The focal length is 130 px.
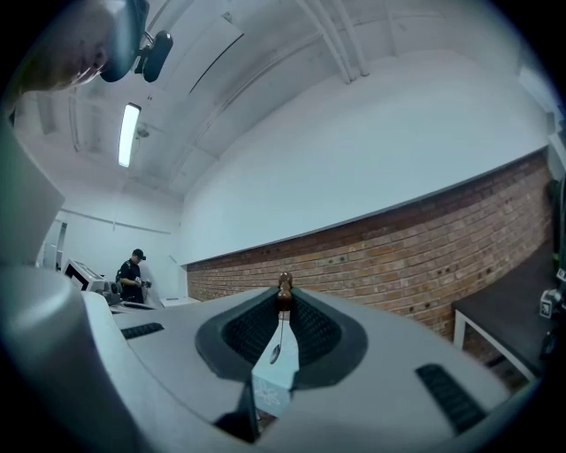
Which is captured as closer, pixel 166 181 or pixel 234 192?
pixel 234 192

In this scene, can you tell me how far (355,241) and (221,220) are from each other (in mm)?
1453

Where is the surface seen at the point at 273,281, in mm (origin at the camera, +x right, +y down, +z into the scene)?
(-90, 510, 1126)

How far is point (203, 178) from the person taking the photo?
226.4 cm

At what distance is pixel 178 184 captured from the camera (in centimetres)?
247.4

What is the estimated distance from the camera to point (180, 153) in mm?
1810

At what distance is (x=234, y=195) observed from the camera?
1474 millimetres

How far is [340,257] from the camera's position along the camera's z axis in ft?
2.81

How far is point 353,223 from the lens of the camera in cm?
84.5

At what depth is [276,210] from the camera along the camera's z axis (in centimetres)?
107.5

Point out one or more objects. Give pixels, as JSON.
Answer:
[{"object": "distant person", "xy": [133, 270]}, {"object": "spoon", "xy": [276, 352]}]

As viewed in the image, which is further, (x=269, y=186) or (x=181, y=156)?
(x=181, y=156)

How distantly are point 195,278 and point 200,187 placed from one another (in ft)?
5.69

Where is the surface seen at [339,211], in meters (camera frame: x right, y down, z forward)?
(0.341, -0.077, 0.785)

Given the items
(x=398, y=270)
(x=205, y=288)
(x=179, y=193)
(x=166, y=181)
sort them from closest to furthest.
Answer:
(x=398, y=270) → (x=205, y=288) → (x=166, y=181) → (x=179, y=193)

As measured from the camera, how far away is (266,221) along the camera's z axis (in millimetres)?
1111

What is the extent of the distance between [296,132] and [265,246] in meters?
1.13

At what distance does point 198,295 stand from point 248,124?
9.372ft
